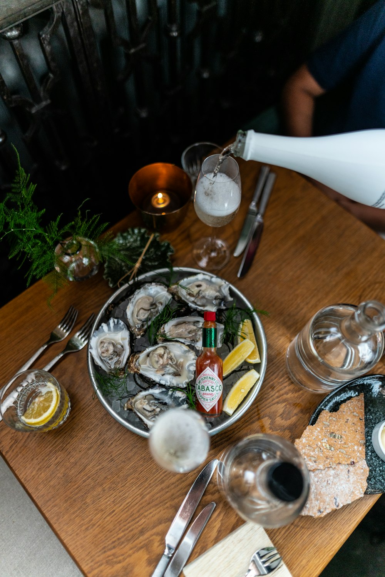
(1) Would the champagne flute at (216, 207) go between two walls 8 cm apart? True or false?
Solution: true
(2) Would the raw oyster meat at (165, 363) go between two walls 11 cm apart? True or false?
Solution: true
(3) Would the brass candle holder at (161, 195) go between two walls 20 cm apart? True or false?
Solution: true
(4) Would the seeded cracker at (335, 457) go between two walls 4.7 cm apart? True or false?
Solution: false
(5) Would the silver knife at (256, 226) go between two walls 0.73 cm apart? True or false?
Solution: false
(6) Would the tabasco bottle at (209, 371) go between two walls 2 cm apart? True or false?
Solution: false
